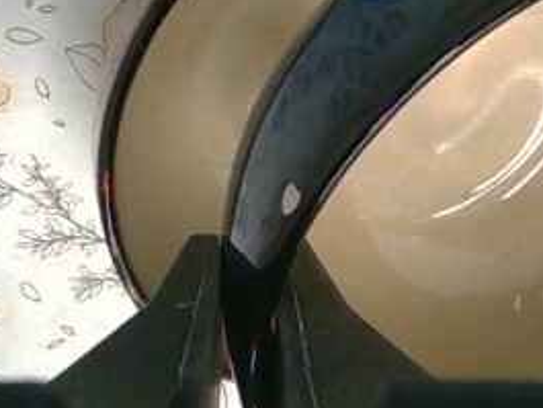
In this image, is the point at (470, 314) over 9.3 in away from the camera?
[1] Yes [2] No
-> [2]
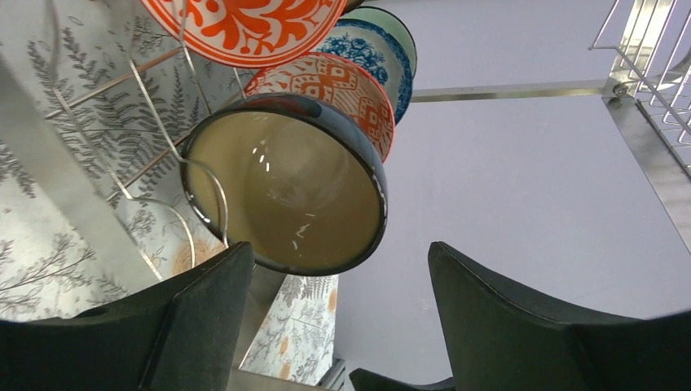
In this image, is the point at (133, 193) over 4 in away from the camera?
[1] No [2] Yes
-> [2]
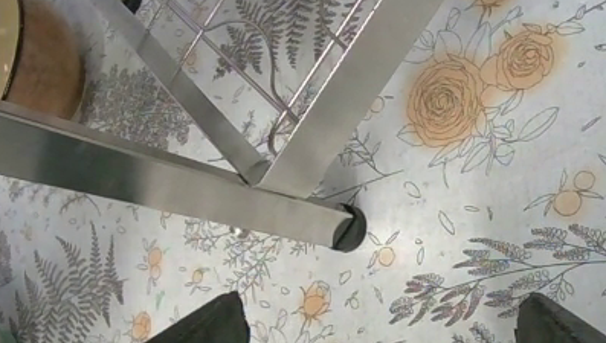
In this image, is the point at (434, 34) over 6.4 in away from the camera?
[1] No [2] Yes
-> [2]
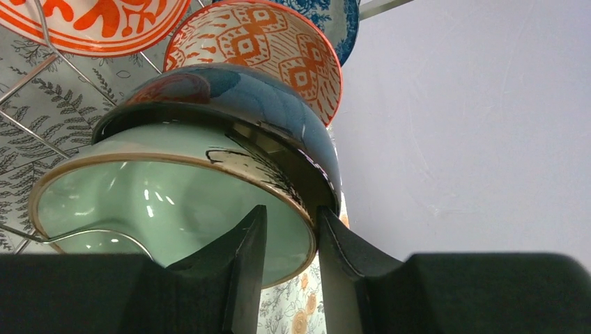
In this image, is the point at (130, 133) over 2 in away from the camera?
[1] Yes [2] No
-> [1]
